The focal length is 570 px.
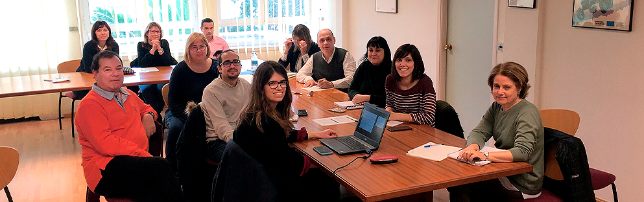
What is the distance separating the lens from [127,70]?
5528mm

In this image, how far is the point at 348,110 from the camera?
154 inches

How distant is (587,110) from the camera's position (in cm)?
395

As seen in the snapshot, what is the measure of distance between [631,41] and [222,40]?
453 centimetres

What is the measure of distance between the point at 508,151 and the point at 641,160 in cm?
156

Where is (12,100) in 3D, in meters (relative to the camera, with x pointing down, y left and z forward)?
(0.00, 3.58, 6.63)

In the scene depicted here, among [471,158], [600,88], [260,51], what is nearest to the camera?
[471,158]

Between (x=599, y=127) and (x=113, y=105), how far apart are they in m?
3.11

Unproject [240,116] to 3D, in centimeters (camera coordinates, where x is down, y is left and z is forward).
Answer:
(7, 40, 281)

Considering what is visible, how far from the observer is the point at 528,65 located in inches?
172

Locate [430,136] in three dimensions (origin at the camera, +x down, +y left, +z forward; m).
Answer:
(0.19, -0.59, 3.13)

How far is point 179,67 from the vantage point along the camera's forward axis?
4194mm

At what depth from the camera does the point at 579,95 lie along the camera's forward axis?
157 inches

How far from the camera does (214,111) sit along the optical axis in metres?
3.48

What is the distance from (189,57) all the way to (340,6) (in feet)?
11.9

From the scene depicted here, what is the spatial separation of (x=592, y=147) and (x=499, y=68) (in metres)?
1.62

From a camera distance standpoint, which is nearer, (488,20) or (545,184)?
(545,184)

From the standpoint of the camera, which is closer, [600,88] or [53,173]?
[600,88]

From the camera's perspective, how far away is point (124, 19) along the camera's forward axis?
6.92 meters

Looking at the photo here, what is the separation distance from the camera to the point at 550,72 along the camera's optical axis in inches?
166

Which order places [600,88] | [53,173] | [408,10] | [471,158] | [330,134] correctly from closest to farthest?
1. [471,158]
2. [330,134]
3. [600,88]
4. [53,173]
5. [408,10]

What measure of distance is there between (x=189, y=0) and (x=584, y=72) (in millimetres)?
4904

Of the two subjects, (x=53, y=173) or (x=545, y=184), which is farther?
(x=53, y=173)
